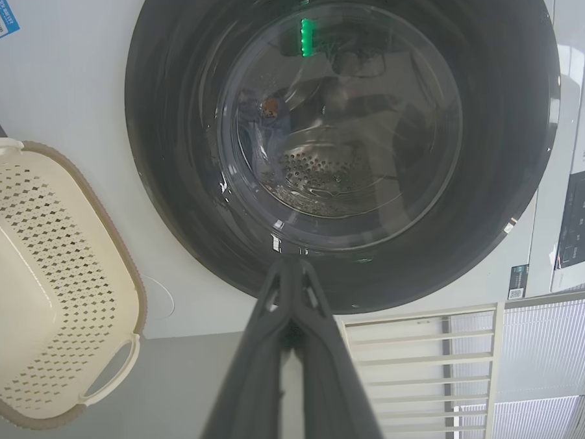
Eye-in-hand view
Judge whether the door @ (176, 147) lies more than 29cm away from the camera.
A) No
B) Yes
=> B
The spot at pixel (75, 365) is how far from the camera?
A) 72.2cm
B) 39.9cm
=> B
What's the depth to the spot at pixel (82, 212)?
A) 42.9cm
B) 22.7cm
=> A
Less than 86cm from the camera: is that where the spot at pixel (156, 231) is?
A) No
B) Yes
=> B
Which is at less depth: the spot at pixel (101, 299) or the spot at pixel (441, 382)?
A) the spot at pixel (101, 299)
B) the spot at pixel (441, 382)
=> A
Estimate the distance between the camera and the spot at pixel (578, 82).
A) 32.5cm
B) 61.3cm
=> A
